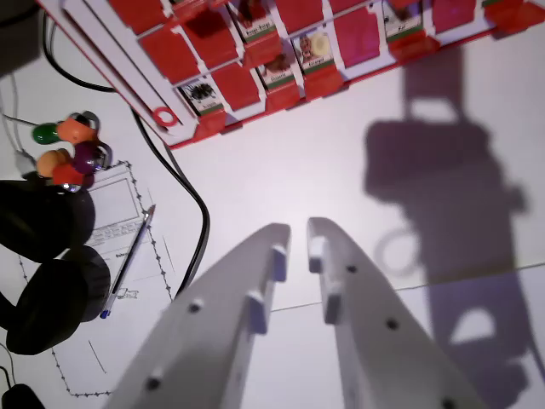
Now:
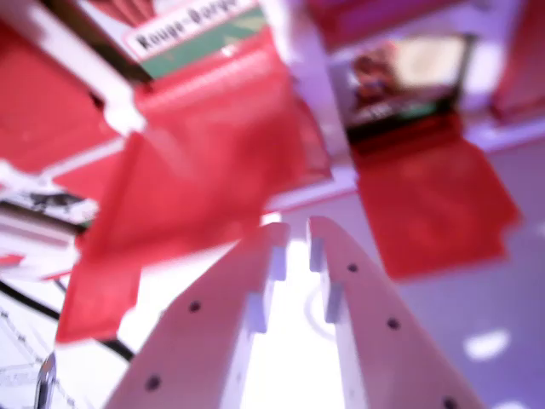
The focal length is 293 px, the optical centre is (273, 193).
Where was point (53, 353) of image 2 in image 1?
[155, 204]
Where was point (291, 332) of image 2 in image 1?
[281, 180]
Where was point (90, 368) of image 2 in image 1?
[174, 212]
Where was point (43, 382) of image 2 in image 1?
[143, 223]
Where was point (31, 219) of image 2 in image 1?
[187, 101]
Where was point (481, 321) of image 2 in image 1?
[366, 168]
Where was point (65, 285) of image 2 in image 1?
[175, 158]
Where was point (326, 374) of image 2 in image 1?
[297, 205]
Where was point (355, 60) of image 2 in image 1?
[301, 43]
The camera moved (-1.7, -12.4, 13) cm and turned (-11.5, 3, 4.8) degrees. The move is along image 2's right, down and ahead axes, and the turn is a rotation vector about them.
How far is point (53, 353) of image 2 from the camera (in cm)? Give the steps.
Same point in image 1: (155, 204)
Lens distortion: small
Without the rotation = (155, 204) rotated by (11.5, -3, -4.8) degrees = (134, 155)
Shift in y = 155 - 353 = -198 px
Pixels from centre = 155 - 193 = -38 px
Depth = (focal length * move down - pixels from centre * move ahead) / shift = (293 * (-12.4) - (-38) * 13) / (-198) = (-3633.2 - (-494)) / (-198) = -3139.2 / (-198) = 15.9 cm
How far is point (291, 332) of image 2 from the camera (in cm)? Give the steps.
Same point in image 1: (281, 180)
Lens distortion: small
Without the rotation = (281, 180) rotated by (11.5, -3, -4.8) degrees = (262, 120)
Shift in y = 120 - 332 = -212 px
Pixels from centre = 120 - 193 = -73 px
Depth = (focal length * move down - pixels from centre * move ahead) / shift = (293 * (-12.4) - (-73) * 13) / (-212) = (-3633.2 - (-949)) / (-212) = -2684.2 / (-212) = 12.7 cm
